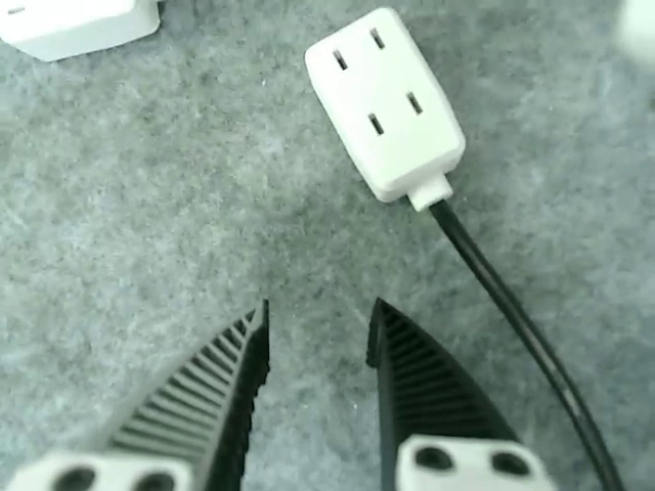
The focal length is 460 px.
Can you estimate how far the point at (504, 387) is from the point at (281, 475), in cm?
About 7.3 centimeters.

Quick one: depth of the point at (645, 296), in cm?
About 13.4 centimeters.

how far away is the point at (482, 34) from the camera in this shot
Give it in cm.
About 14.9 centimeters.

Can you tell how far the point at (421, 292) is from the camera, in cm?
About 14.4 centimeters.

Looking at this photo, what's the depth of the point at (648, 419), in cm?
About 13.0 centimeters.

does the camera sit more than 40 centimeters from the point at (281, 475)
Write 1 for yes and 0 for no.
0

